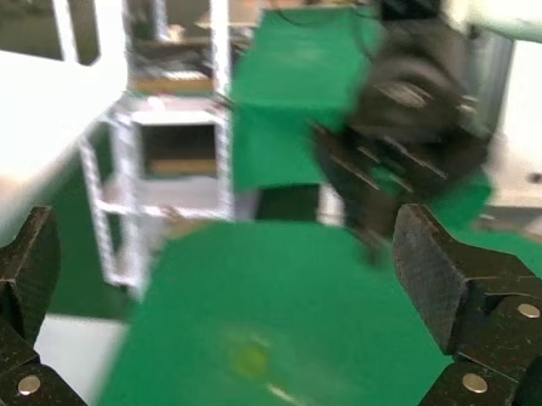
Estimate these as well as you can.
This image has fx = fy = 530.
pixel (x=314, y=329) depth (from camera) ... 63.2 centimeters
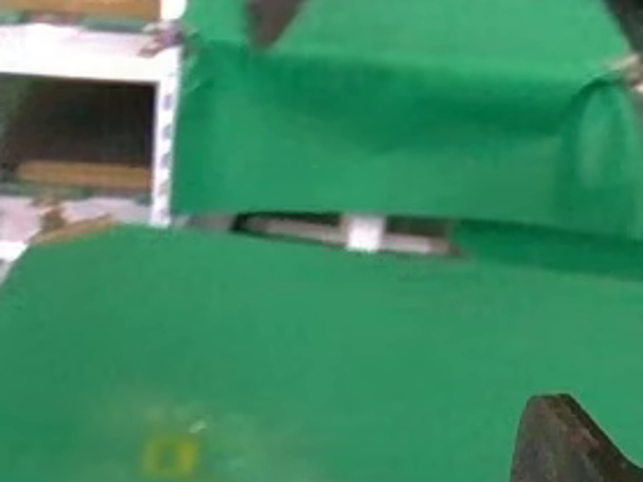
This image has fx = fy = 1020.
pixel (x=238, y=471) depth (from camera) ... 58.0 centimeters
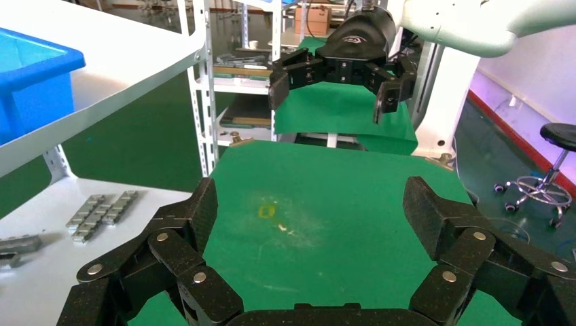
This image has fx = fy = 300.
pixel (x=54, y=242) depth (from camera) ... 66.1 centimeters
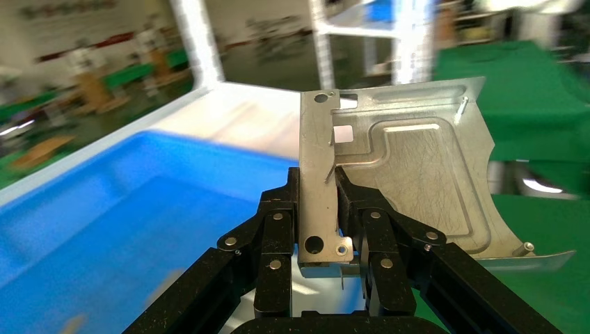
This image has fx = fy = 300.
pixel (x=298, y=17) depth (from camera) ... 477.9 centimeters
